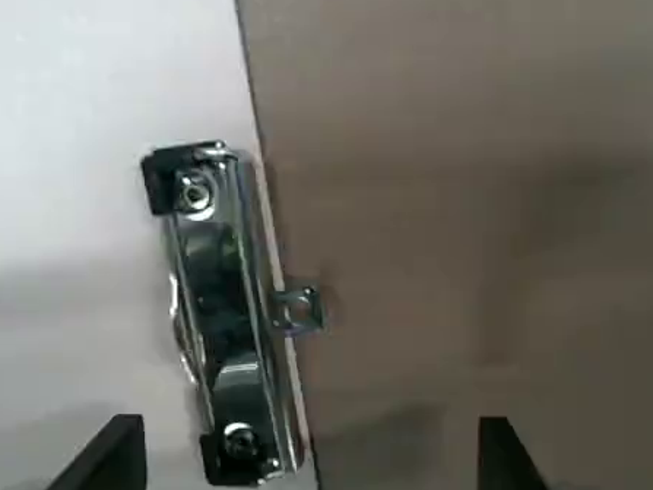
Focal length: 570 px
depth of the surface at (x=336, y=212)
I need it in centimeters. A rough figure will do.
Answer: 15 centimeters
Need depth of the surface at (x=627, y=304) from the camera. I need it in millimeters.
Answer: 151 millimeters
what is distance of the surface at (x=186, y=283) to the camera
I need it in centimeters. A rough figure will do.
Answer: 15 centimeters
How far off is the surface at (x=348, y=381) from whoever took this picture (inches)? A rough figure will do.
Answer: 6 inches
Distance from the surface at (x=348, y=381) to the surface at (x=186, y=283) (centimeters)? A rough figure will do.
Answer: 5 centimeters
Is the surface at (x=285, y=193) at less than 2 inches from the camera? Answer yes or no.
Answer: no
